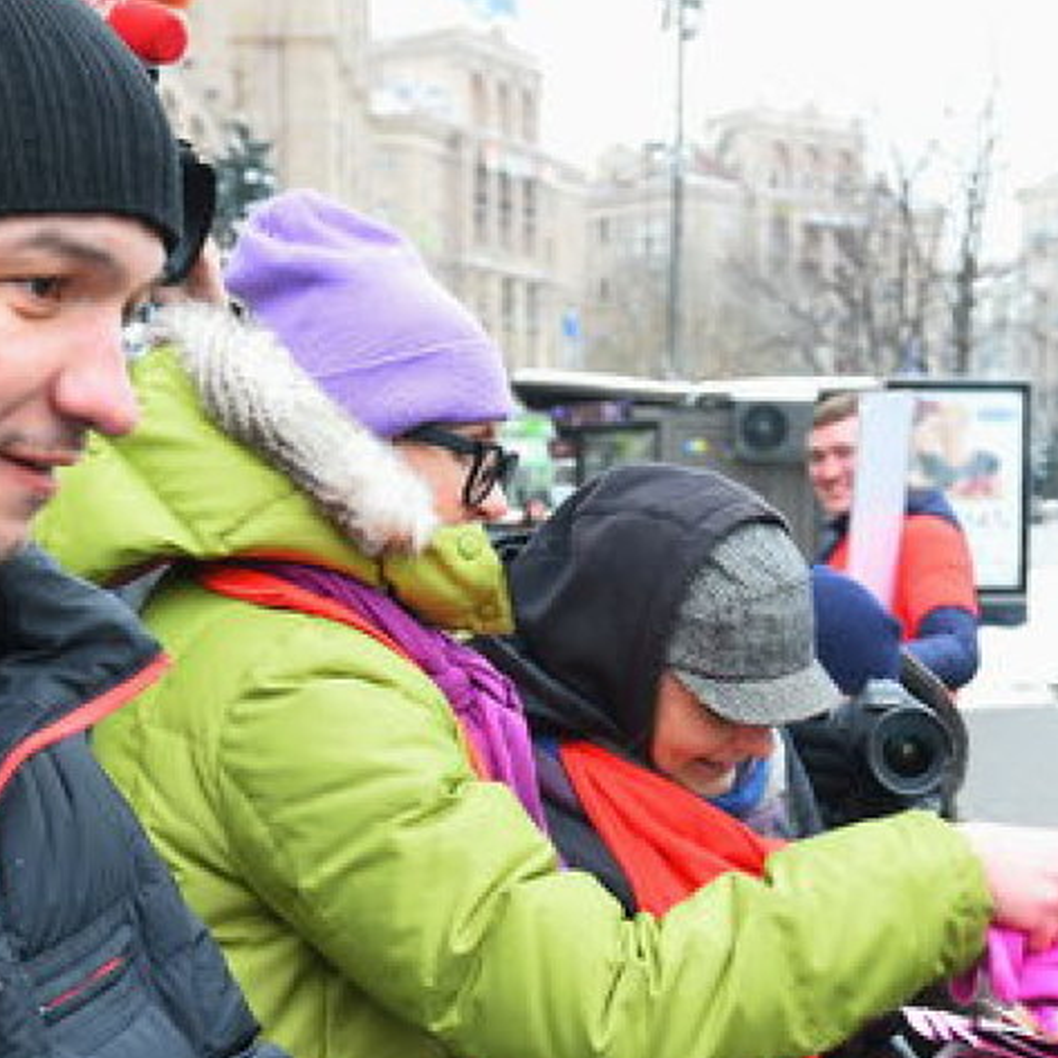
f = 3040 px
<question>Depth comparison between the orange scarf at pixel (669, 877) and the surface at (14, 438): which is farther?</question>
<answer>The orange scarf at pixel (669, 877), by depth.</answer>
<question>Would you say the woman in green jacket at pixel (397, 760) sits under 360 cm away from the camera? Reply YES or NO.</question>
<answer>YES</answer>
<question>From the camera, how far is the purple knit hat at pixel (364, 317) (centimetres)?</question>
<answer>The depth is 238.8 cm.</answer>
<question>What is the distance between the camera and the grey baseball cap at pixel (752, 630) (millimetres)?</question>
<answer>The grey baseball cap at pixel (752, 630) sits about 2454 mm away.</answer>
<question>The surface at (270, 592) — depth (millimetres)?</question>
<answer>Roughly 2232 mm from the viewpoint.</answer>
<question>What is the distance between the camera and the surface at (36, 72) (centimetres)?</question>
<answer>172.1 cm.</answer>
